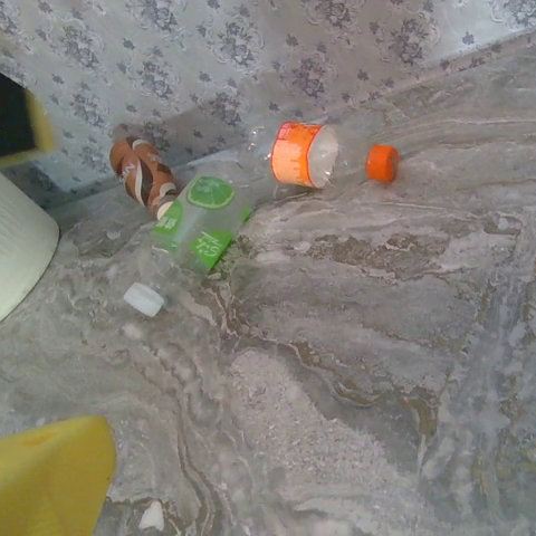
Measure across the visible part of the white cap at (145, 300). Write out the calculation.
Actual size ≈ 3.3 cm
Endpoints: (128, 288), (159, 310)
Size in the image = √((159 - 128)² + (310 - 288)²) = 38 px
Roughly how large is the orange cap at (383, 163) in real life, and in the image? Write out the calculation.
Actual size ≈ 3.0 cm
Endpoints: (383, 145), (383, 181)
Size in the image = 181 - 145 = 36 px
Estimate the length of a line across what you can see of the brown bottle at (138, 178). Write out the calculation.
Actual size ≈ 5.1 cm
Endpoints: (125, 188), (162, 163)
Size in the image = √((162 - 125)² + (188 - 163)²) = 45 px
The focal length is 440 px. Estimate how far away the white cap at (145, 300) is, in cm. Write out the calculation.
Distance = focal length × actual size / size in the image = 440 × 3.3 / 38 = 38.2 cm
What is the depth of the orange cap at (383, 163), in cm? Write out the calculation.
Distance = focal length × actual size / size in the image = 440 × 3.0 / 36 = 36.7 cm
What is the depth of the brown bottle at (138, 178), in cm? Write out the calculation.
Distance = focal length × actual size / size in the image = 440 × 5.1 / 45 = 49.9 cm
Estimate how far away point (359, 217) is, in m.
0.383
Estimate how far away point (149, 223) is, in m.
0.525
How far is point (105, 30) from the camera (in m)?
0.475
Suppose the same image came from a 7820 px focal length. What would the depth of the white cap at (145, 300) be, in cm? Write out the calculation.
Distance = focal length × actual size / size in the image = 7820 × 3.3 / 38 = 679.1 cm
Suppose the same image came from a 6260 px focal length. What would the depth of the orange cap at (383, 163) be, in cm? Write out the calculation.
Distance = focal length × actual size / size in the image = 6260 × 3.0 / 36 = 521.7 cm
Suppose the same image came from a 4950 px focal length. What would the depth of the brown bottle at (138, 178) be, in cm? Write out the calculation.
Distance = focal length × actual size / size in the image = 4950 × 5.1 / 45 = 561.0 cm
